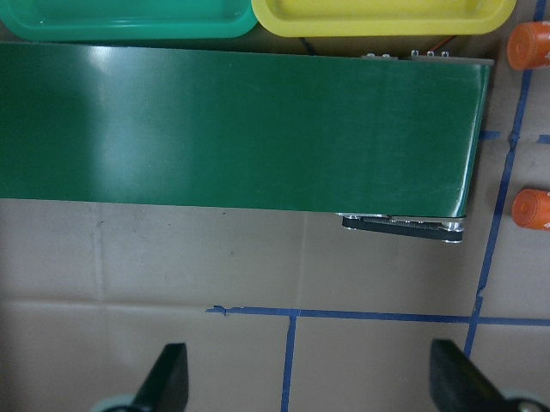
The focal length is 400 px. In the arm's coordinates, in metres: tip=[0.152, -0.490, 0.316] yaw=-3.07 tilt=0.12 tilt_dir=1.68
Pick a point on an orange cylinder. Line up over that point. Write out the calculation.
Orange cylinder: pixel (529, 38)
Where the gripper would land: (288, 213)
Offset right in the image ≈ 0.247 m
Offset up in the image ≈ 0.169 m
Image right, in the arm's axes = (cos(yaw), sin(yaw)) = (cos(-3.07), sin(-3.07)) = (-0.997, -0.072)
Image up, in the arm's axes = (-sin(yaw), cos(yaw)) = (0.072, -0.997)
Move = offset right · image right + offset up · image up = 0.247 · (-0.997, -0.072) + 0.169 · (0.072, -0.997) = (-0.234, -0.186) m
Target = tip + move = (0.152, -0.490) + (-0.234, -0.186) = (-0.082, -0.676) m
Length of the move = √((-0.234)² + (-0.186)²) = 0.299 m
Lined up to begin with (within 0.02 m)? 0.299 ≥ 0.02, so no
